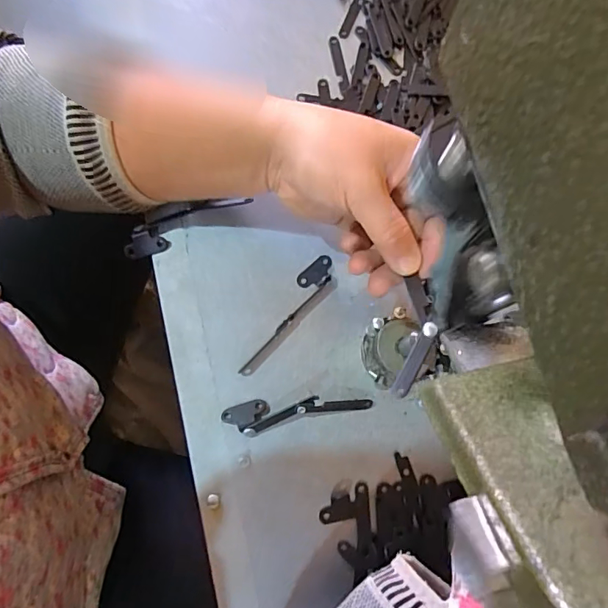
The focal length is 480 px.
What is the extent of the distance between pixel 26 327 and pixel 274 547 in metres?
0.293

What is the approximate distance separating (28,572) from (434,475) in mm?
241

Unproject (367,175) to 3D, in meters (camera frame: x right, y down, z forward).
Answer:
(0.033, -0.065, 0.246)

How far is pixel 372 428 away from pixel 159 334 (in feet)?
1.289

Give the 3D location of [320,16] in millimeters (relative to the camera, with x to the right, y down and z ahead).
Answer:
(13, -224, 382)

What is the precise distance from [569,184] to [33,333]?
45.4cm

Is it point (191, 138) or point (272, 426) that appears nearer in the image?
point (191, 138)

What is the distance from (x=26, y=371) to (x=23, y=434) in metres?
0.075

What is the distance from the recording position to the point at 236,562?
11.46 inches

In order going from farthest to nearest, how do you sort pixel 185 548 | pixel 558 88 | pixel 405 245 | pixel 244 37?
pixel 185 548, pixel 244 37, pixel 405 245, pixel 558 88

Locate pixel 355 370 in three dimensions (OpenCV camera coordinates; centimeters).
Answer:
(3.5, 4.5, 32.2)

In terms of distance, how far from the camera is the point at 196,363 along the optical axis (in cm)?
32.0

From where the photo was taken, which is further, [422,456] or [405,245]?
[422,456]

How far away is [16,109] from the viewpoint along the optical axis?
0.288 m

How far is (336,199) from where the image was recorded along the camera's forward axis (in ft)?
0.847

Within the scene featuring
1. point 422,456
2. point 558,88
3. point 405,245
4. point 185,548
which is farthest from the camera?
point 185,548

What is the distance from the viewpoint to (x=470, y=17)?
0.283 feet

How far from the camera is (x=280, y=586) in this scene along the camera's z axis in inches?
11.37

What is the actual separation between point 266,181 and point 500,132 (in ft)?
0.704

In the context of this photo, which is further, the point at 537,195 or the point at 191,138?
the point at 191,138

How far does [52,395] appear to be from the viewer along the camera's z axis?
0.355m

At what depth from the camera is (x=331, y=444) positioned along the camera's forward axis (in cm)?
31.0

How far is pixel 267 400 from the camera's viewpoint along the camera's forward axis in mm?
315
